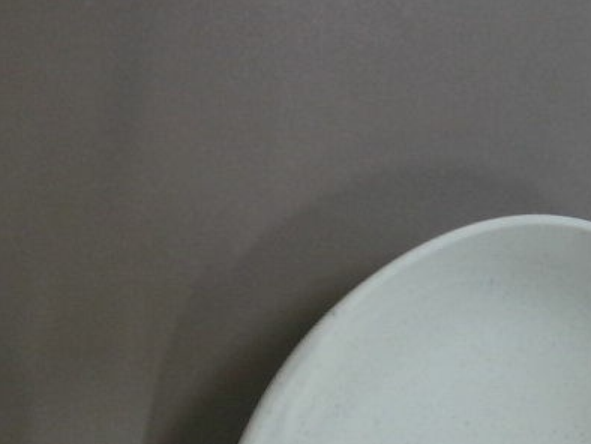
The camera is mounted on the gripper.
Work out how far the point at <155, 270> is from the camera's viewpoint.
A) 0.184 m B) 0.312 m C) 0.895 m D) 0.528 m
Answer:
A
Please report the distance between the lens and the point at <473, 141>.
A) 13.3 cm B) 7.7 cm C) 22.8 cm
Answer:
C
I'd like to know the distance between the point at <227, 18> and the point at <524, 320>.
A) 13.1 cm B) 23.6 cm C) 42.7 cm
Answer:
A
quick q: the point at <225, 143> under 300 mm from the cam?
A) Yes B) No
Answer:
A
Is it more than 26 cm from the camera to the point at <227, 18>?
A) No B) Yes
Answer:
A
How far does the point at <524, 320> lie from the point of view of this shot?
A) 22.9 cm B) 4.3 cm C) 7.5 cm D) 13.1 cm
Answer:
A
